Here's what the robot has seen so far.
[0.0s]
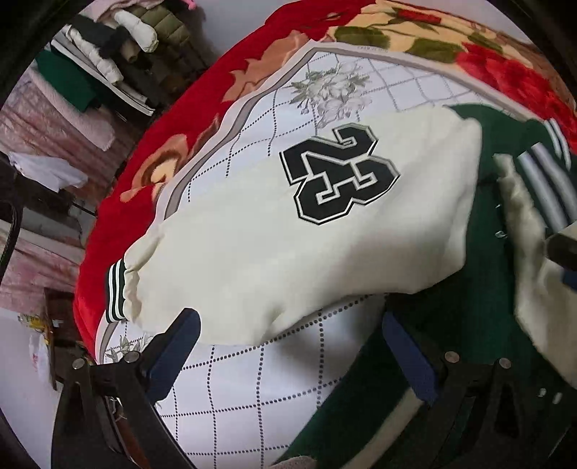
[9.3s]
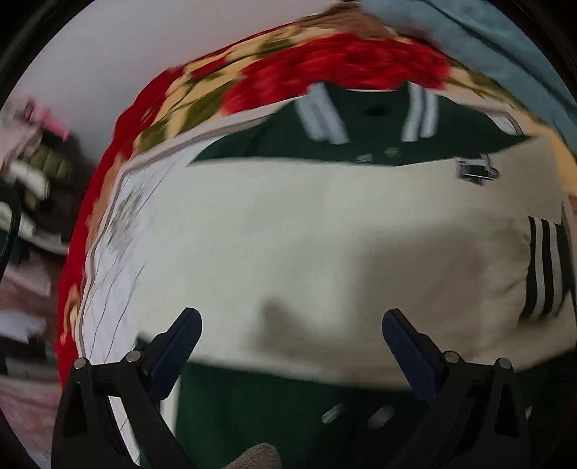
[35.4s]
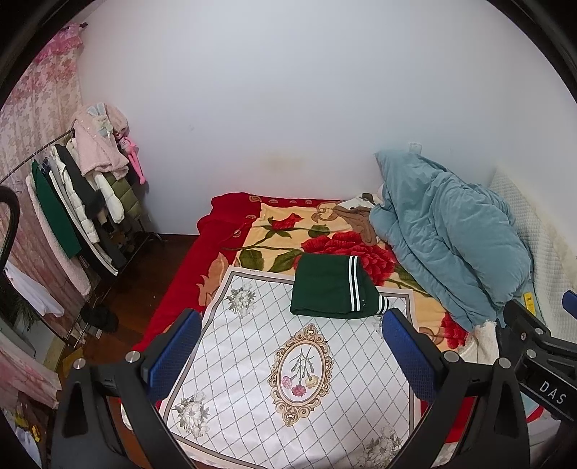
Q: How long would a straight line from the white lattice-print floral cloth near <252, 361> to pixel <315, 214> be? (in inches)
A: 33.8
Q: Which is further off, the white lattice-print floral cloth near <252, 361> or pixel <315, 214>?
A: pixel <315, 214>
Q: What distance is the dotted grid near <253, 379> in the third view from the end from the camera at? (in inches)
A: 6.6
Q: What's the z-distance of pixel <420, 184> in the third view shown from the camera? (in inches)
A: 34.1
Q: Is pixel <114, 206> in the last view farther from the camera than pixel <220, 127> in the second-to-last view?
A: yes
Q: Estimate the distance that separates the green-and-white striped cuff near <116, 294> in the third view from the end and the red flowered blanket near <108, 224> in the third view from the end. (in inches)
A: 7.0
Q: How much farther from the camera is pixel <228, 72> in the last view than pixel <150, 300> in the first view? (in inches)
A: 27.6
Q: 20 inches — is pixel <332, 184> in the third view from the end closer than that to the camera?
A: yes
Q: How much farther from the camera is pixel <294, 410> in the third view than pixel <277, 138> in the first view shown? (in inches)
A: 10.7
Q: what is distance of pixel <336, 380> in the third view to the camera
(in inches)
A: 22.6
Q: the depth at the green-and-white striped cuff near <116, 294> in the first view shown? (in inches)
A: 8.2
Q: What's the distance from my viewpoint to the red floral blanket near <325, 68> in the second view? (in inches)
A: 11.6
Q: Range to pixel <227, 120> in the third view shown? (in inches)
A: 43.9
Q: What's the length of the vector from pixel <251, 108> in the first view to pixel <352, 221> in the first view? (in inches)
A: 8.9
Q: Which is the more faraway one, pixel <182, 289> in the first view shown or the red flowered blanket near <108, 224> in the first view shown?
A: red flowered blanket near <108, 224> in the first view shown
